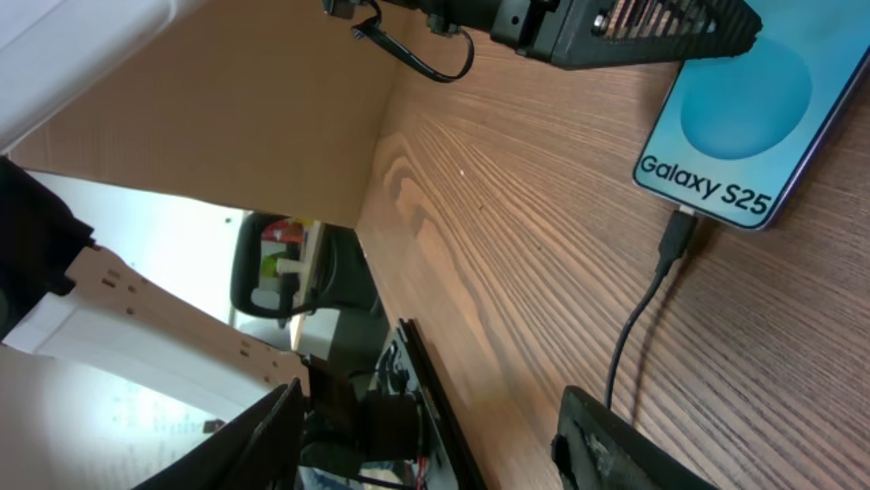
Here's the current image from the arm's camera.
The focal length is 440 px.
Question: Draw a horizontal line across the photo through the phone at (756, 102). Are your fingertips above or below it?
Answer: In the photo, the fingertips are below the phone at (756, 102).

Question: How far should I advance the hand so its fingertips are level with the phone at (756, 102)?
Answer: Roughly 5.1 in ahead of the tips.

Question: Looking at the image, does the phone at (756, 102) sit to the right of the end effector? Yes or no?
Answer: Yes.

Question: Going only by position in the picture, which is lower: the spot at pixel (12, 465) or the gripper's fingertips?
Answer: The spot at pixel (12, 465) is lower in the picture.

